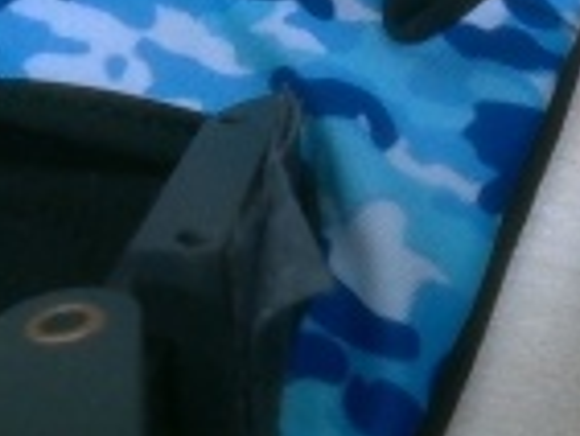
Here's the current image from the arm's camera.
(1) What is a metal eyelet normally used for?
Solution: Reinforcing a hole
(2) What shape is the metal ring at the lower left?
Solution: The metal ring is round, looking oval from this angle.
(3) Estimate the distance between the camera and the surface at (104, 47). Measure in cm.
Solution: 10.8
(4) From the surface at (331, 6), how far is the spot near (146, 43), in cm?
Solution: 2.4
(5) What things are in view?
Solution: In view are a blue and white camouflage-patterned fabric item with dark edging, dark grey parts, one with a metal-ringed hole, and a pale surface.
(6) What is the Euclidean distance between the surface at (207, 51) and the surface at (104, 47), in cm?
Solution: 1.3
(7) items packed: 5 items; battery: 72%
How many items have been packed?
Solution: 5 items have been packed.
(8) From the camera, how far is the spot near (146, 43), in cm?
Solution: 11.4
